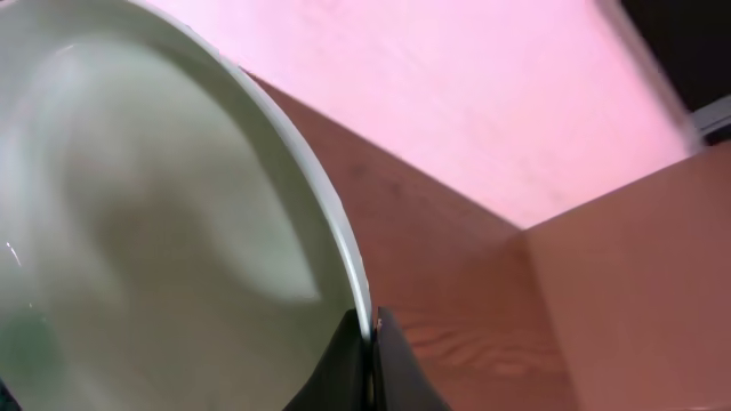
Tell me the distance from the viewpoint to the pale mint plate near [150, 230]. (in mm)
It's about 125mm away.
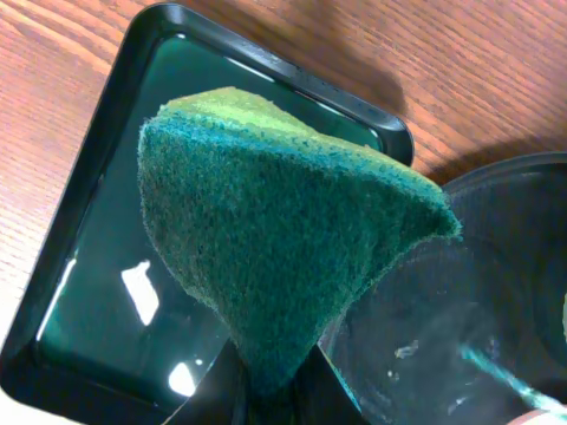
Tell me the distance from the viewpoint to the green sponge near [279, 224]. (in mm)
It's about 69mm away.
